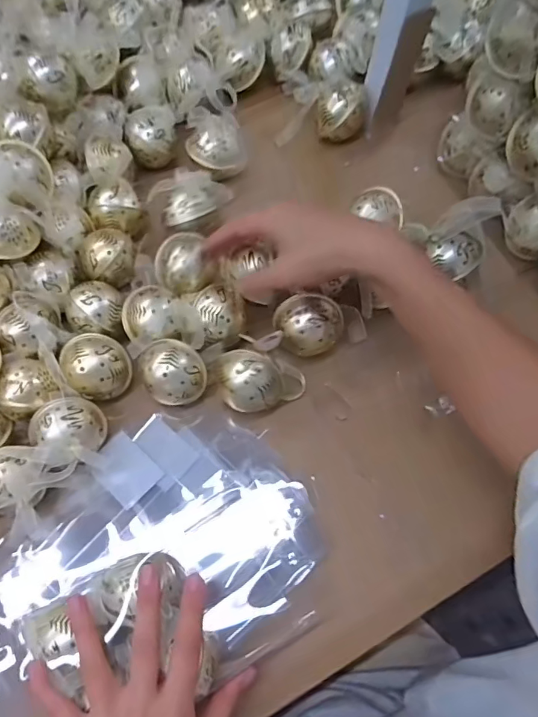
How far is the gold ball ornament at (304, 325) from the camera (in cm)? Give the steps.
Endpoints: (273, 325), (345, 325)
Actual size ≈ 6.4 cm
Apparent size = 345 - 273 = 72 px
Focal length ≈ 480 px
Distance = focal length × actual size / apparent size = 480 × 6.4 / 72 = 42.7 cm
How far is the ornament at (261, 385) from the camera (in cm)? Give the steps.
Endpoints: (218, 381), (305, 381)
Actual size ≈ 7.5 cm
Apparent size = 305 - 218 = 87 px
Distance = focal length × actual size / apparent size = 480 × 7.5 / 87 = 41.4 cm
